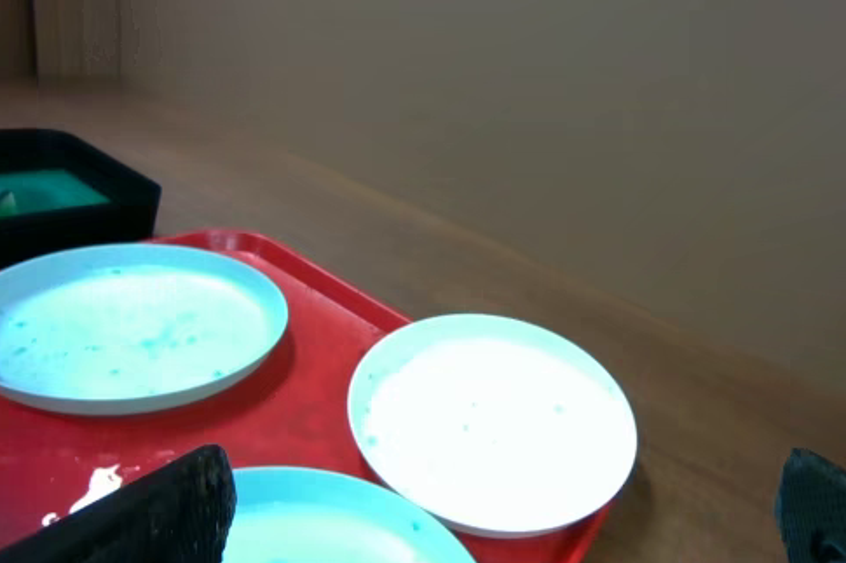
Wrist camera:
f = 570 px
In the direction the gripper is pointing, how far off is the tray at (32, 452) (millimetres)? 143 millimetres
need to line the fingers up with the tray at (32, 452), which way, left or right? Left
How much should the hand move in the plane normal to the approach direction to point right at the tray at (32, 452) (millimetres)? Left 239 millimetres / down 131 millimetres
